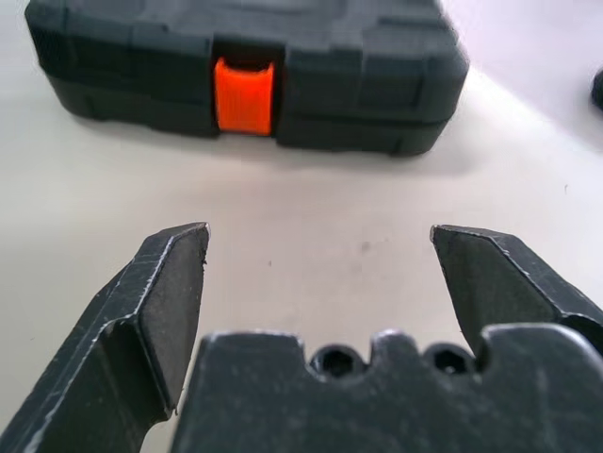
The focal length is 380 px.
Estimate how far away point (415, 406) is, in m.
0.044
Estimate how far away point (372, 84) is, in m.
0.186
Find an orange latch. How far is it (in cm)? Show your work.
Location: (243, 92)
Edges: (241, 131), (244, 70)
Span in pixels = √((244 − 241)² + (131 − 70)²) = 61 px
True span ≈ 3.2 cm
Distance = focal length × true span / span in pixels = 380 × 3.2 / 61 = 19.9 cm
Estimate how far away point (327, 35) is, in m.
0.187
